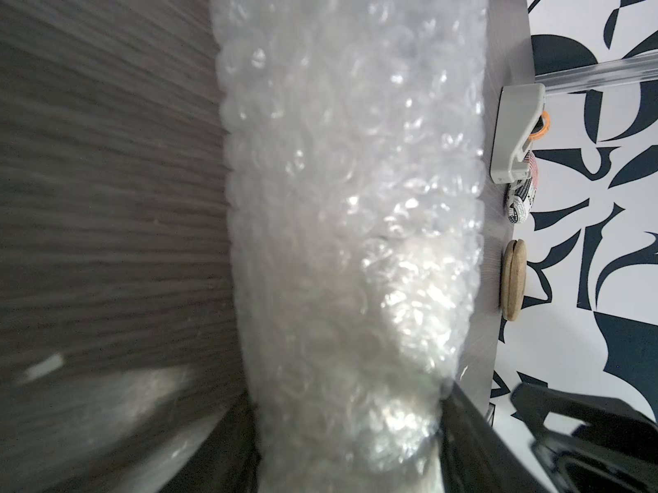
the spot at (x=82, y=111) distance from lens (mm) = 61
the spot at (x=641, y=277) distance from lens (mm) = 511
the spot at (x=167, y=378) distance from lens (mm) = 82
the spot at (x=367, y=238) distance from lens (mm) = 62
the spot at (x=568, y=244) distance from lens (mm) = 591
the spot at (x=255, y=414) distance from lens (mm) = 79
